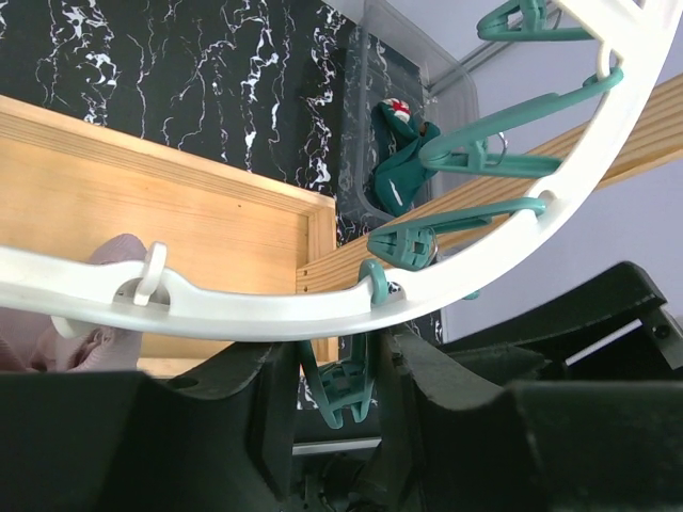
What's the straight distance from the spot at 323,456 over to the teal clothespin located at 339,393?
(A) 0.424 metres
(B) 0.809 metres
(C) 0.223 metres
(A)
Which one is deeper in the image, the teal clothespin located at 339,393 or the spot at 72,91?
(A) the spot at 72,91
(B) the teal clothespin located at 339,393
(A)
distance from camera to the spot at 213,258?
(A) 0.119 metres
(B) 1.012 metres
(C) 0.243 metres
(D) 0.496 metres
(D)
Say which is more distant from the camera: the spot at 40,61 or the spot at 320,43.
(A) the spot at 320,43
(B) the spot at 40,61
(A)
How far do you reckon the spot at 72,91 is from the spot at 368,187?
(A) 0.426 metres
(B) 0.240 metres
(A)
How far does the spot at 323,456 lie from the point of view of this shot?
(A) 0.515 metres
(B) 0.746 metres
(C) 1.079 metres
(A)
